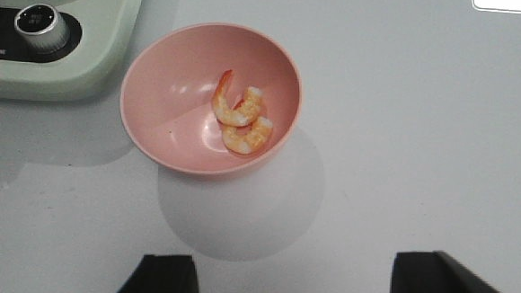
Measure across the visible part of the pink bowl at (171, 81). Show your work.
Actual size ≈ 13.2 cm
Edge pixels: (120, 99), (300, 99)
Apparent size = 300 − 120 = 180 px
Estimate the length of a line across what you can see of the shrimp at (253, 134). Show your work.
Actual size ≈ 4.1 cm
Edge pixels: (224, 143), (271, 130)
Apparent size = √((271 − 224)² + (143 − 130)²) = 49 px
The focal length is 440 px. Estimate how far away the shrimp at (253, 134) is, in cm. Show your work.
Depth = focal length × actual size / apparent size = 440 × 4.1 / 49 = 36.8 cm
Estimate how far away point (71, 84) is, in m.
0.337
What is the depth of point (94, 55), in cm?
34.2
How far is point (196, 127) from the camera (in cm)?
37.2
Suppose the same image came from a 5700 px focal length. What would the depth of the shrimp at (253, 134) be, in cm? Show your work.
Depth = focal length × actual size / apparent size = 5700 × 4.1 / 49 = 476.9 cm
